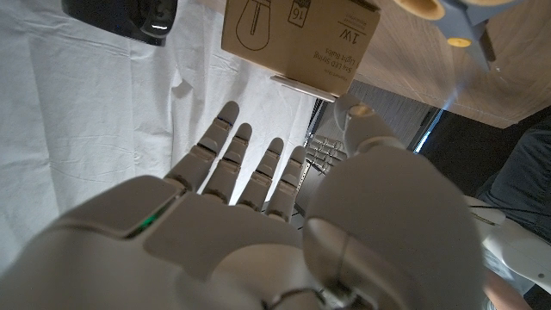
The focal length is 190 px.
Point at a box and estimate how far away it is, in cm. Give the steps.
Location: (300, 39)
Endpoints: (224, 49), (365, 49)
Size in the image = 365 − 224 = 141 px
Actual size ≈ 15.2 cm
Depth = focal length × actual size ÷ size in the image = 190 × 15.2 ÷ 141 = 20.5 cm
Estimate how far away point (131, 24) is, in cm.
18.7
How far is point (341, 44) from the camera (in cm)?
20.3
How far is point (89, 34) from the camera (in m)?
0.462
